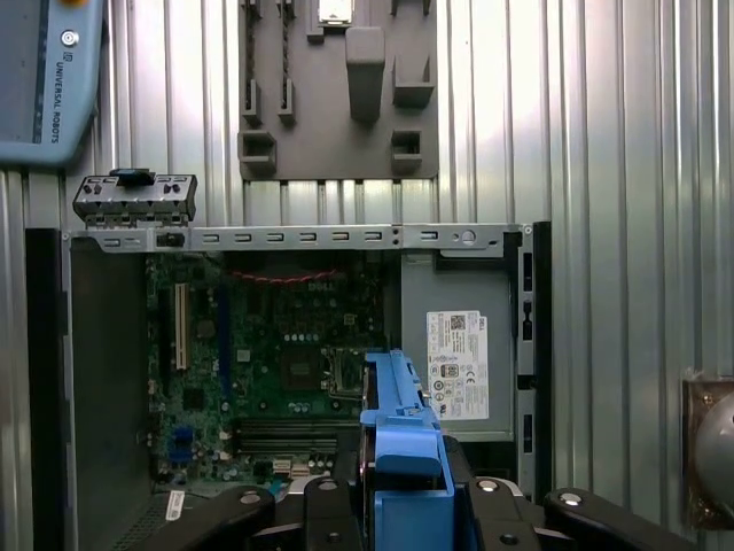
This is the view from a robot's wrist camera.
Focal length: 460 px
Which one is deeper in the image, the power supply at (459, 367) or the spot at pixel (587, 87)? The spot at pixel (587, 87)
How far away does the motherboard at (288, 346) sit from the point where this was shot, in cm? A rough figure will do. 46 cm
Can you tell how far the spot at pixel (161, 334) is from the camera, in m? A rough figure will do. 0.46 m
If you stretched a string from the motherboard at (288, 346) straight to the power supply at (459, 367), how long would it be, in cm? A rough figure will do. 20 cm
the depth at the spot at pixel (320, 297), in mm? 460 mm
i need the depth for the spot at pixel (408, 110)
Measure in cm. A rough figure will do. 47 cm
